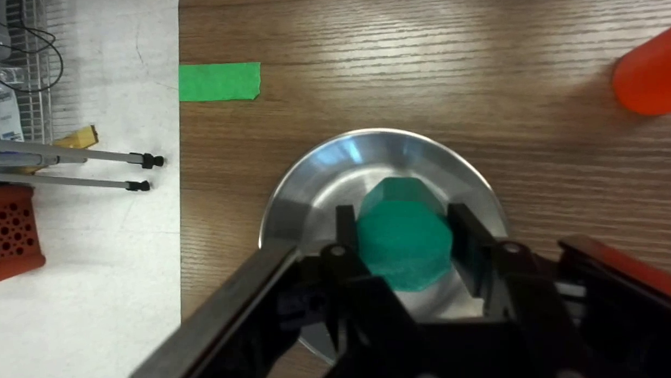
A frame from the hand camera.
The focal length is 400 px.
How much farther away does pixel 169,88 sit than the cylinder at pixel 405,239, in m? 0.928 metres.
